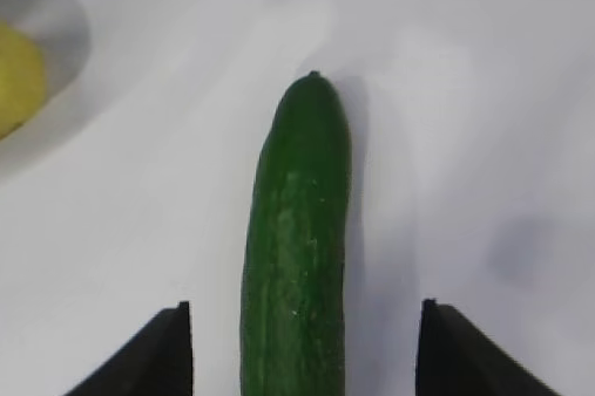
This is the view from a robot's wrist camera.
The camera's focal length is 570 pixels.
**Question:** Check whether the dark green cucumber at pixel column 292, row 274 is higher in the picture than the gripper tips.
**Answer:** Yes.

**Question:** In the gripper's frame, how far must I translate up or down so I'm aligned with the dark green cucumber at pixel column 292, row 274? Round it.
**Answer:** Down 0.04 m.

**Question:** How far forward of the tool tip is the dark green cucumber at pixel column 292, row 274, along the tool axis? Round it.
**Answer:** Roughly 0.10 m.

